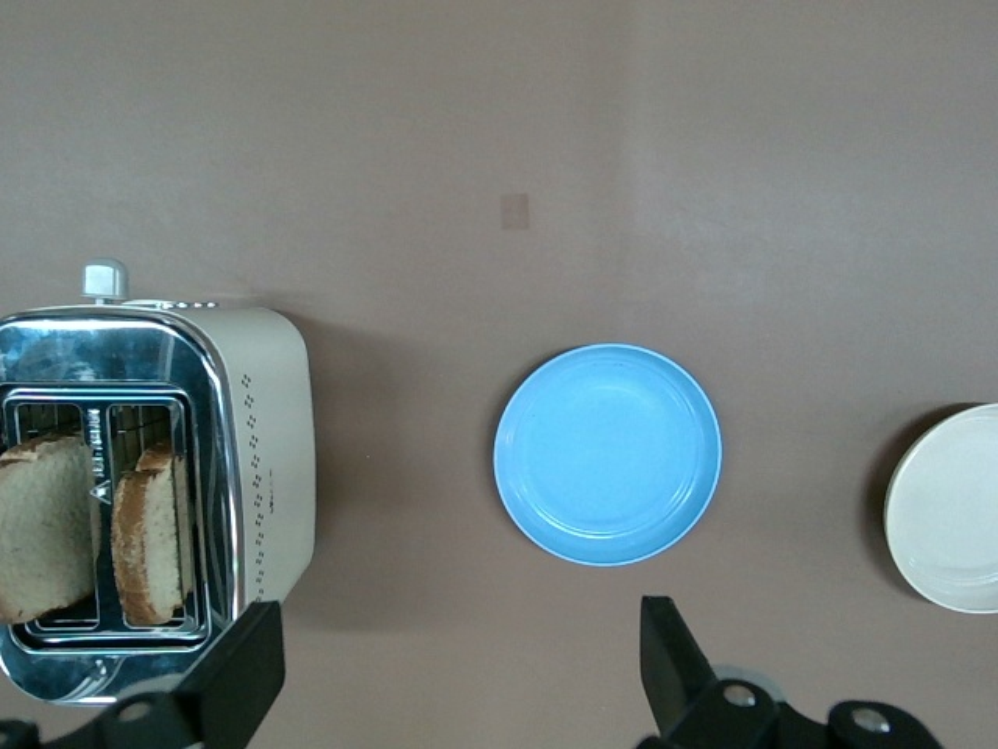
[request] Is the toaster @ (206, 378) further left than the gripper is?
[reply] Yep.
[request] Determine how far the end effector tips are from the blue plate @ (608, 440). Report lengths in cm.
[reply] 39.1 cm.
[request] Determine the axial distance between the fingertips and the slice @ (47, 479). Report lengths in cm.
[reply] 18.3 cm.
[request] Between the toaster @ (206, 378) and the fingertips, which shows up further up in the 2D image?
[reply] The toaster @ (206, 378).
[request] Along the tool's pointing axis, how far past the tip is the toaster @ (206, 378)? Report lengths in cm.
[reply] 19.0 cm.
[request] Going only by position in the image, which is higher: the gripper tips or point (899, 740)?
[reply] The gripper tips.
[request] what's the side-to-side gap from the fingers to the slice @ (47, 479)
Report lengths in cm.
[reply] Left: 25.6 cm.
